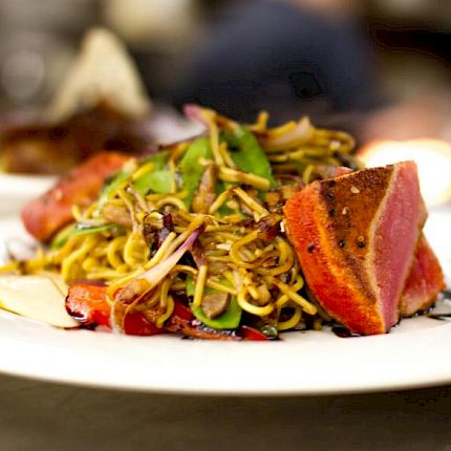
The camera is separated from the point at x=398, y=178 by one hundred thirty-three centimetres.
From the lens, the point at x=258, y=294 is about one hundred thirty centimetres away.
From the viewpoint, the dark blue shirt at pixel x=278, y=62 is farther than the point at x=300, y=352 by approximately two hundred seventy centimetres.
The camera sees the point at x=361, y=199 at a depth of one hundred twenty-nine centimetres.
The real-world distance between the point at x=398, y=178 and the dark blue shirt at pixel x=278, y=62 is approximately two hundred fifty-five centimetres.
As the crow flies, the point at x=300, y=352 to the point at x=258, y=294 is fifteen centimetres.
